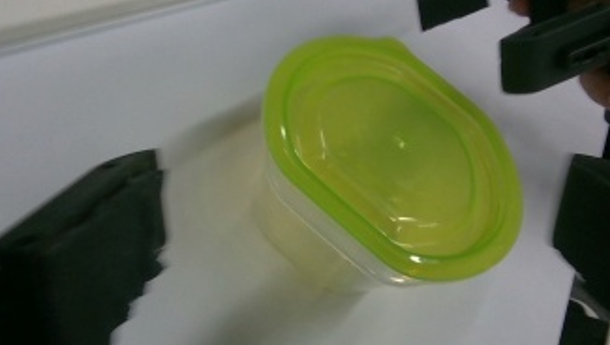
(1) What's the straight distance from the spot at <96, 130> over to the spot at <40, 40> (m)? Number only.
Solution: 0.052
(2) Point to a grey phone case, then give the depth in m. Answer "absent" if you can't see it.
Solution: absent
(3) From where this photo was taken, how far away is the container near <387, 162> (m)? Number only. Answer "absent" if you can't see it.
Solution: 0.145
